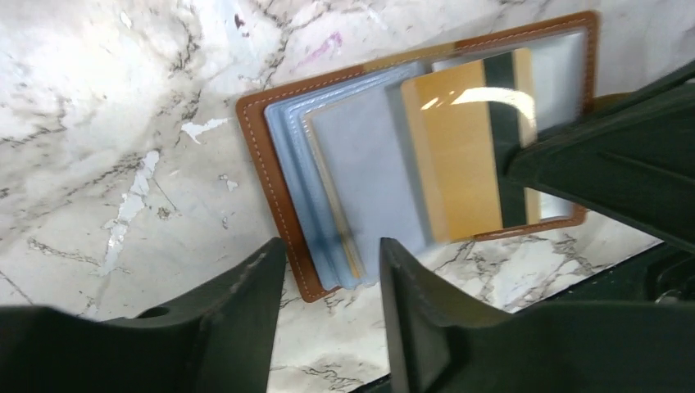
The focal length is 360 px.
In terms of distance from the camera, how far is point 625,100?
0.139 m

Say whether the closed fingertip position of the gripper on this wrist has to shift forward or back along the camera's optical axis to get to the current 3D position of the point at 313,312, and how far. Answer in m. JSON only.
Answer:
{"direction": "forward", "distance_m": 0.042}

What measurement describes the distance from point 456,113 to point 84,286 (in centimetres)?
17.9

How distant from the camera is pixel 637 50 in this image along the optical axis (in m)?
0.199

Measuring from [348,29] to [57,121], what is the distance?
0.118 metres

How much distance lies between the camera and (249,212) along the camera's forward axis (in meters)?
0.163

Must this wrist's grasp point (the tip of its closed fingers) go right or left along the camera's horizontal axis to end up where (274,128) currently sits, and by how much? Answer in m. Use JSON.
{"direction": "left", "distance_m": 0.024}

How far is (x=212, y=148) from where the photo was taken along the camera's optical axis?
0.149m

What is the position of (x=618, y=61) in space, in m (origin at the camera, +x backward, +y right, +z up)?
(-0.198, 0.151, 0.078)

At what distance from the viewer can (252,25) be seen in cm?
13.9

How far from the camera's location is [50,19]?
0.395 feet

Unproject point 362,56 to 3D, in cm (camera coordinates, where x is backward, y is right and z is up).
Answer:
(-15.6, 0.5, 6.3)

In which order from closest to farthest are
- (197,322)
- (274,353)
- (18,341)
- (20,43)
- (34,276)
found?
(18,341) < (197,322) < (20,43) < (34,276) < (274,353)

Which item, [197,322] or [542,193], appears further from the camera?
[542,193]

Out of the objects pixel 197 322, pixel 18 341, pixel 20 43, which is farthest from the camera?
pixel 20 43

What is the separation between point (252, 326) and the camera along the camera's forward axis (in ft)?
0.319

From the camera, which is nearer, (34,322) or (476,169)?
(34,322)

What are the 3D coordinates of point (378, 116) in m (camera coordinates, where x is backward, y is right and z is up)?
(-0.156, 0.012, 0.037)

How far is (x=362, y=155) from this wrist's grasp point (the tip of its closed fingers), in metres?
0.043

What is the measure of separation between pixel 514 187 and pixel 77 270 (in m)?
0.198

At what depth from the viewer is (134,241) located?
152 mm

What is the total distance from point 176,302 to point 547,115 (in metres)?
0.159

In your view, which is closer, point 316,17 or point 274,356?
point 316,17

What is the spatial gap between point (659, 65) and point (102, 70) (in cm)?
28.6

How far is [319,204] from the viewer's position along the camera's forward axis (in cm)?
16.0

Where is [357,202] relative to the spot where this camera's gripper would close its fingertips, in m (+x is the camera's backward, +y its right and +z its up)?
(-0.018, 0.010, 0.018)

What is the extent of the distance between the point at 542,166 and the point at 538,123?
0.021 meters
